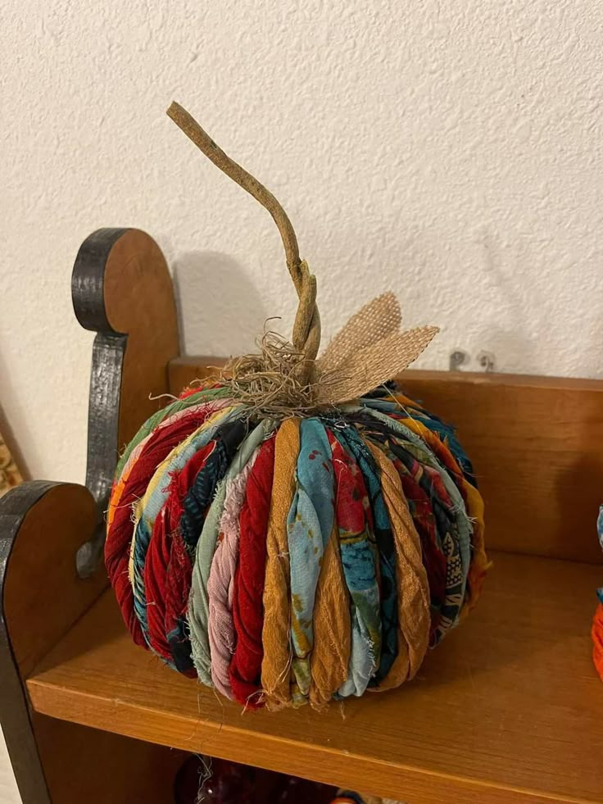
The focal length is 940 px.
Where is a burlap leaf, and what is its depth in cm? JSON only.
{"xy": [373, 365], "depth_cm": 47.4}
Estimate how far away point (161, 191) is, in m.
0.62
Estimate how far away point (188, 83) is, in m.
0.58
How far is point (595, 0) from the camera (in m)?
0.51
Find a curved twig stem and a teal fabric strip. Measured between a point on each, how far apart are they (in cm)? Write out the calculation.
Curved twig stem: at (244, 183), depth ≈ 46.4 cm
Teal fabric strip: at (309, 542), depth ≈ 42.5 cm
Difference across the image ≈ 17.5 cm
Depth difference = 46.4 − 42.5 = 3.9 cm
Total distance = √(difference across the image² + depth difference²) = √(17.5² + 3.9²) = 17.9 cm
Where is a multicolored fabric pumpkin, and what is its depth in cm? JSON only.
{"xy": [298, 516], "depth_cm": 42.8}
